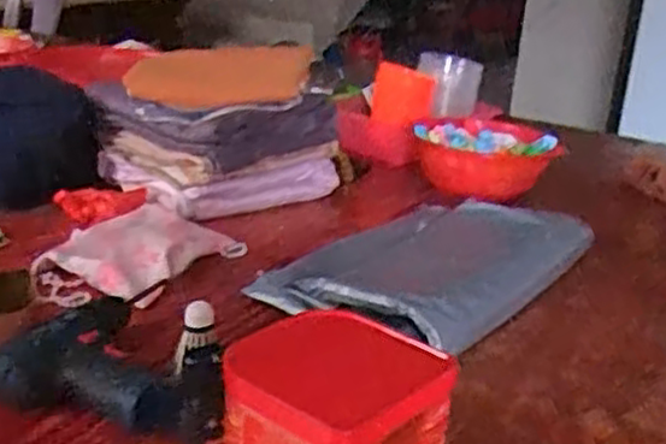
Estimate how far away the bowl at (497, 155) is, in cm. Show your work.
Edge pixels: (415, 146), (565, 151)
True size ≈ 23.8 cm
Size in pixels = √((565 - 415)² + (151 - 146)²) = 150 px
Focal length ≈ 850 px
Distance from the camera = focal length × true size / size in pixels = 850 × 23.8 / 150 = 134.9 cm
